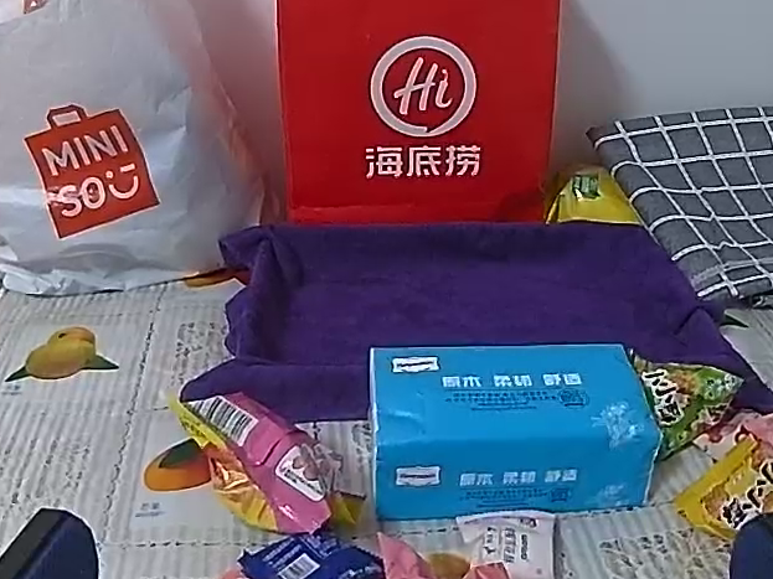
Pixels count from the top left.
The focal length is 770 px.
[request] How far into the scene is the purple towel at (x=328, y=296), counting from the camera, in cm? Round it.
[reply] Its depth is about 60 cm.
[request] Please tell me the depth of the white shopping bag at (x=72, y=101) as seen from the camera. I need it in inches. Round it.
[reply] Roughly 20 in.
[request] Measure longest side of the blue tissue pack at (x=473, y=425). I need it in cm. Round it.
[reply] I make the blue tissue pack at (x=473, y=425) about 15 cm.
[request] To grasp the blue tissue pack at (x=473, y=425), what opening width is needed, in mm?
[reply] I'd estimate 93 mm.
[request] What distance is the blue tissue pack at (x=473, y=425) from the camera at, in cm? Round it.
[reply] Around 39 cm.
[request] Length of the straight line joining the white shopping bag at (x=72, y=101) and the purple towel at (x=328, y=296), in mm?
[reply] Best guess: 249 mm.
